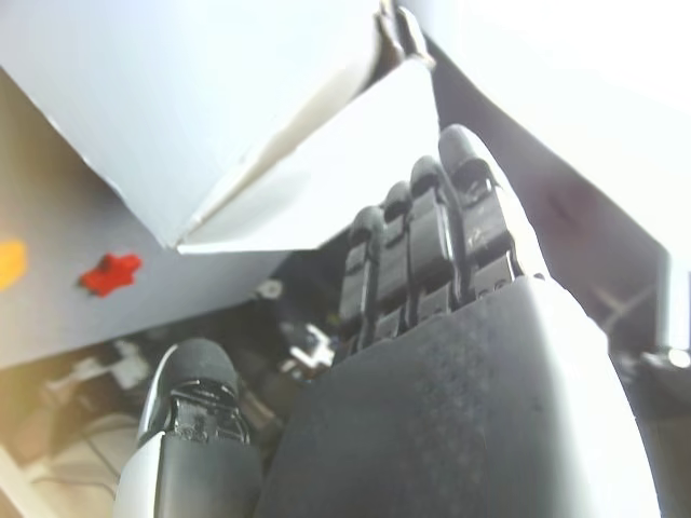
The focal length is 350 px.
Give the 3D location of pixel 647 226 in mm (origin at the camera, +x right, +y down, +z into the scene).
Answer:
(320, -57, 406)

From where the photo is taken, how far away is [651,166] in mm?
343

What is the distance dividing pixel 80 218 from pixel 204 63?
26.3 cm

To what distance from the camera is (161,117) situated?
153 mm

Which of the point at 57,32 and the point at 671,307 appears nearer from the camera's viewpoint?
the point at 57,32

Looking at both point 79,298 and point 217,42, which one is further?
point 79,298

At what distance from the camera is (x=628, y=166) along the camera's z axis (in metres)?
0.366

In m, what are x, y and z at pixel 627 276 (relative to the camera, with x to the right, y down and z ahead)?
(0.318, 0.002, 0.436)

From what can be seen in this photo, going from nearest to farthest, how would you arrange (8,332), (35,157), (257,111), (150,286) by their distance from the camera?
(257,111) < (35,157) < (8,332) < (150,286)

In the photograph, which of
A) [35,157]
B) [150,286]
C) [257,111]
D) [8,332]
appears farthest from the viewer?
[150,286]

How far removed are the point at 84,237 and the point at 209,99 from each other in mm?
290

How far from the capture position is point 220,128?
147mm

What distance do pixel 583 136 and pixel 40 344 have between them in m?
0.657

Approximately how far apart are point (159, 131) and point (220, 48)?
0.145ft

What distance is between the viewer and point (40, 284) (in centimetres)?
34.1

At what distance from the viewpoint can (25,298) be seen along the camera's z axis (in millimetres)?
341

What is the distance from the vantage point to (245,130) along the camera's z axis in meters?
0.144

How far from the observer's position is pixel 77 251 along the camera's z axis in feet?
1.142

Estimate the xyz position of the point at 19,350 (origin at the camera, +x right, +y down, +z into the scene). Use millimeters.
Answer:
(-392, 84, 389)

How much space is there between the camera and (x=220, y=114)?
0.146 metres

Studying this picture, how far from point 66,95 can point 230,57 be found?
92 millimetres

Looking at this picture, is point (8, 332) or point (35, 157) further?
point (8, 332)

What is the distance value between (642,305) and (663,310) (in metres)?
0.024
